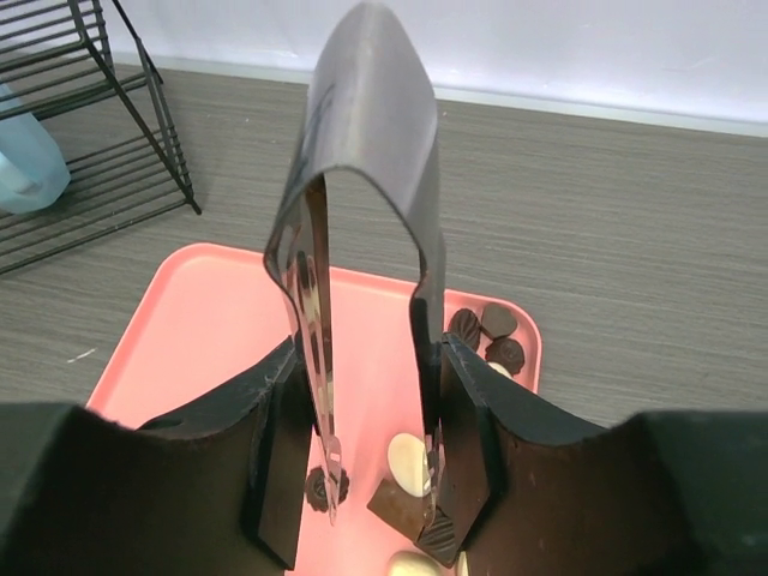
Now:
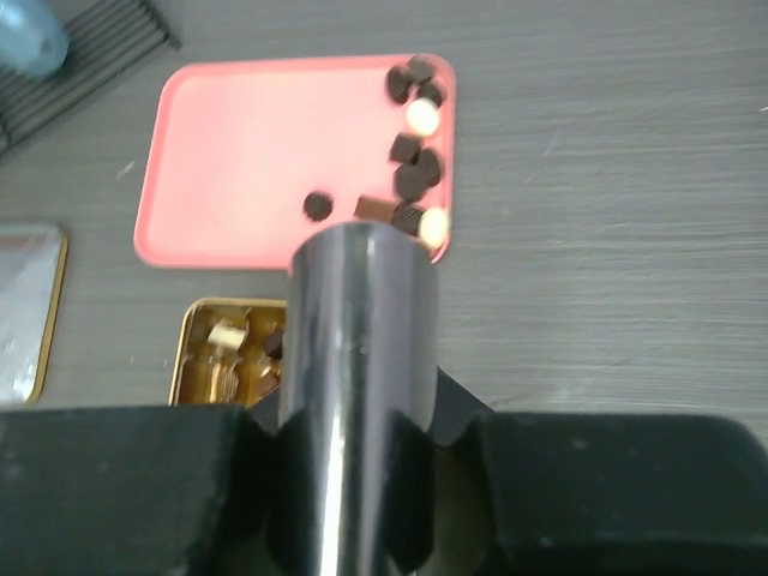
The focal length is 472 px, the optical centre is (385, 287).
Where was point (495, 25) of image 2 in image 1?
[592, 276]
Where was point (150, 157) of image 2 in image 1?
[116, 352]
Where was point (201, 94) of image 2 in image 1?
[207, 278]
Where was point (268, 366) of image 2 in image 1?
out of view
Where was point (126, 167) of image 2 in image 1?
[83, 353]
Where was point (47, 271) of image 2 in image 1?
out of view
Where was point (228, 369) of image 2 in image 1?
out of view
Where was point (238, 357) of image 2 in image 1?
out of view
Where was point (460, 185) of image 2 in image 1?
hidden
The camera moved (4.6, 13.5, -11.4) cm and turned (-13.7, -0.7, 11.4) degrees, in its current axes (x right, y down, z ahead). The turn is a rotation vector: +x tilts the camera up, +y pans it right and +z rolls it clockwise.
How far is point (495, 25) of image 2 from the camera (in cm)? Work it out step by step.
Match in image 1: (592, 276)
Lens distortion: small
Corrected for the turn = (592, 276) rotated by (13.7, 0.7, -11.4) degrees = (590, 116)
Parallax in x = 590 − 495 = 95 px
Pixels from centre = 590 − 385 = 205 px
Depth = (focal length × move right − pixels from centre × move ahead) ÷ parallax = (472 × 4.6 − 205 × (-11.4)) ÷ 95 = (2171.2 − (-2337)) ÷ 95 = 4508.2 ÷ 95 = 47.5 cm
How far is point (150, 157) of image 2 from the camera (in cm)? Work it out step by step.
Match in image 1: (116, 352)
Lens distortion: small
Corrected for the turn = (116, 352) rotated by (13.7, 0.7, -11.4) degrees = (135, 289)
Parallax in y = 289 − 157 = 132 px
Pixels from centre = 289 − 287 = 2 px
Depth = (focal length × move down − pixels from centre × move ahead) ÷ parallax = (472 × 13.5 − 2 × (-11.4)) ÷ 132 = (6372 − (-22.8)) ÷ 132 = 6394.8 ÷ 132 = 48.4 cm
